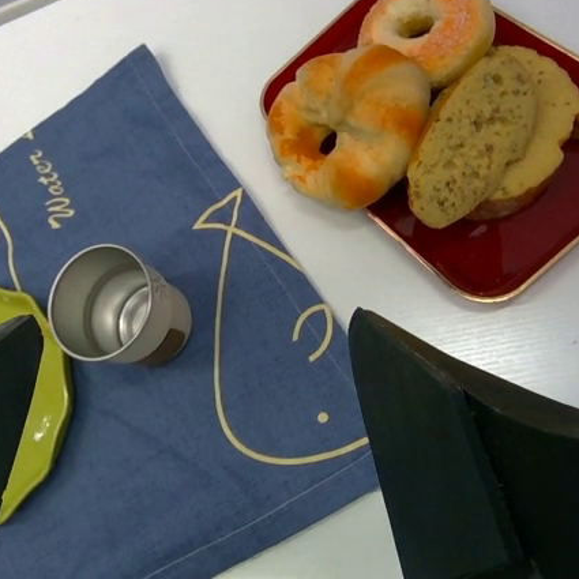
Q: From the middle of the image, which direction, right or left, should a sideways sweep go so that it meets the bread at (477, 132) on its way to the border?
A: Right.
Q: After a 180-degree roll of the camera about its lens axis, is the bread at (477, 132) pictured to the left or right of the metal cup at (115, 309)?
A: Left.
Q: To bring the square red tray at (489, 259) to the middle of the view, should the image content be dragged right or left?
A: Left.
